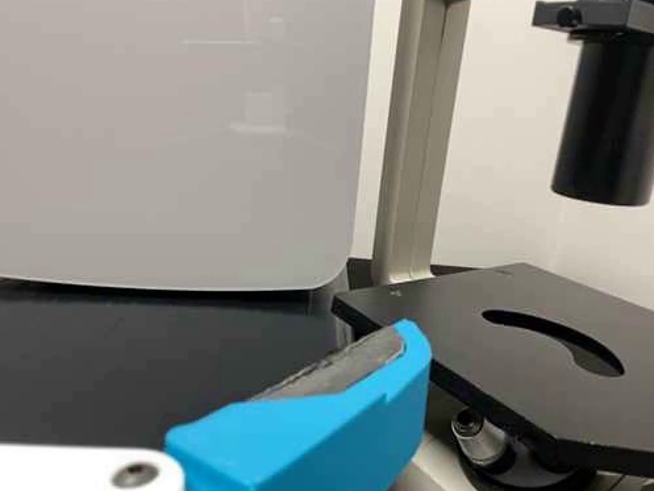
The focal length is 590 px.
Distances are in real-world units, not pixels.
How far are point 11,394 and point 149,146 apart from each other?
0.201 meters

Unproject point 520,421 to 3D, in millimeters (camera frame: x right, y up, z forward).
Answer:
(94, -86, 285)

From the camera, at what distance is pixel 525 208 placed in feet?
2.882

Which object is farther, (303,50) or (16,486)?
(303,50)

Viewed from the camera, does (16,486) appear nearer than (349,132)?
Yes

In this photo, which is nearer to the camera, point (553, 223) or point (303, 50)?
point (303, 50)

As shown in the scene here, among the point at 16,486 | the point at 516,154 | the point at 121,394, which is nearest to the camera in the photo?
the point at 16,486

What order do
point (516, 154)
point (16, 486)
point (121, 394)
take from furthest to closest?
point (516, 154)
point (121, 394)
point (16, 486)

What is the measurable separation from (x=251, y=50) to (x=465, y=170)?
50.5cm

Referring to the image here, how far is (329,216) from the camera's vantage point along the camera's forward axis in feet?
1.597

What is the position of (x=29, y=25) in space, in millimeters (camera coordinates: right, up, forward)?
(-211, 156, 436)

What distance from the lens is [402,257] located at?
1.675ft

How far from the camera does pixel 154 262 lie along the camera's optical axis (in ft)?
1.657

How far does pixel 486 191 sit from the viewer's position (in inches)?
34.55

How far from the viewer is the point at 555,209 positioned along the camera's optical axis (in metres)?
0.873

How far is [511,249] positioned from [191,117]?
23.28 inches

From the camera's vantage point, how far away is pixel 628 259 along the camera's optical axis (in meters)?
0.819

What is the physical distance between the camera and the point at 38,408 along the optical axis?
378 mm

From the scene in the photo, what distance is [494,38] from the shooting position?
816 mm

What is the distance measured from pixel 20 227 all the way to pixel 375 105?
51.7 centimetres

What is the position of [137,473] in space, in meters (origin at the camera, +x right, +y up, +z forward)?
(-0.021, -0.025, 0.066)

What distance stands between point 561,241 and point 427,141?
505 millimetres
